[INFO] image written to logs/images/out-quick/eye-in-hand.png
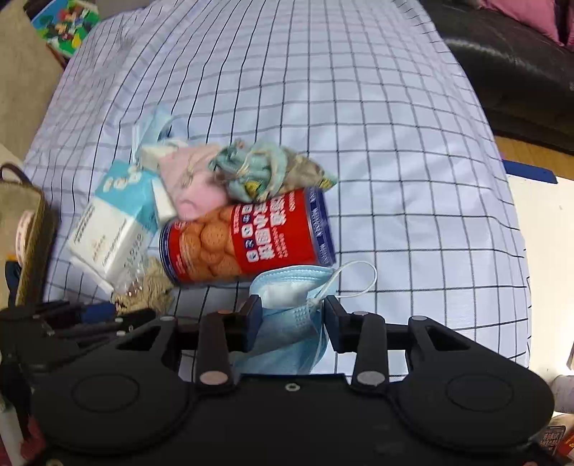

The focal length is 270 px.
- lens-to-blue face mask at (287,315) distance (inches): 5
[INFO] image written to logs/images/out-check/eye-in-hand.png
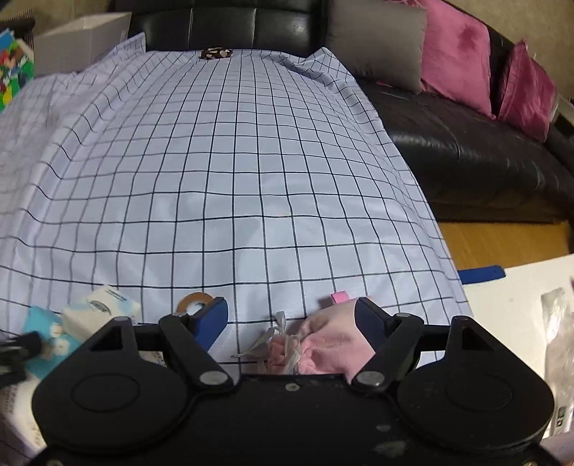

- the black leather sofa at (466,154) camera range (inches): 25
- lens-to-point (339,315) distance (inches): 9
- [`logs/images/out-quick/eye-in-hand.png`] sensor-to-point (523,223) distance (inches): 13
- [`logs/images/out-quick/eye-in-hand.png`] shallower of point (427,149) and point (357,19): point (427,149)
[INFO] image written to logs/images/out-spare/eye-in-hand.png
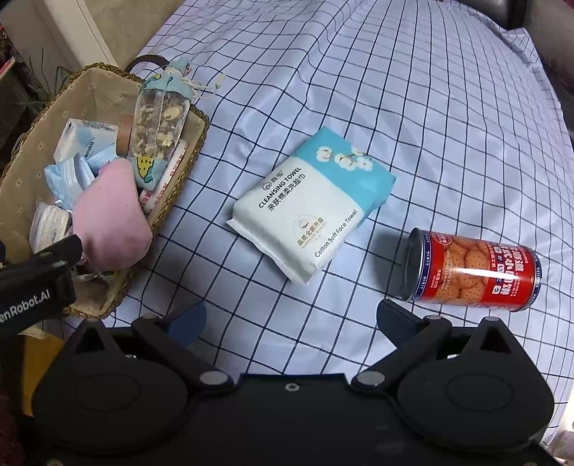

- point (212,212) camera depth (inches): 12
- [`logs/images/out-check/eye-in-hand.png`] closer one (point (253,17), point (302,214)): point (302,214)
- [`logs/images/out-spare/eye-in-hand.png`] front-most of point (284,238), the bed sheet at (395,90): point (284,238)
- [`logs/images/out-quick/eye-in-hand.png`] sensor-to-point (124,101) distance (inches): 14
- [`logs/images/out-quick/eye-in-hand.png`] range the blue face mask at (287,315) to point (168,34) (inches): 24
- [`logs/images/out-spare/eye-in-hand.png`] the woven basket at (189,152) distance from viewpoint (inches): 9
